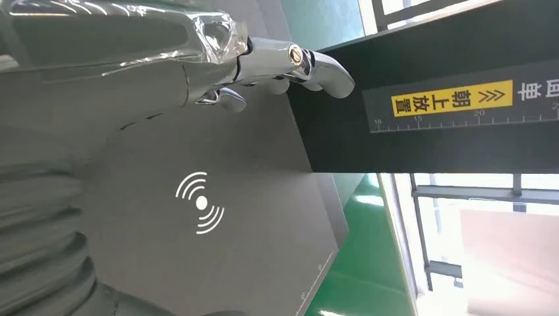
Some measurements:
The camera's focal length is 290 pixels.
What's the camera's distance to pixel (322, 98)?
The depth is 245mm.
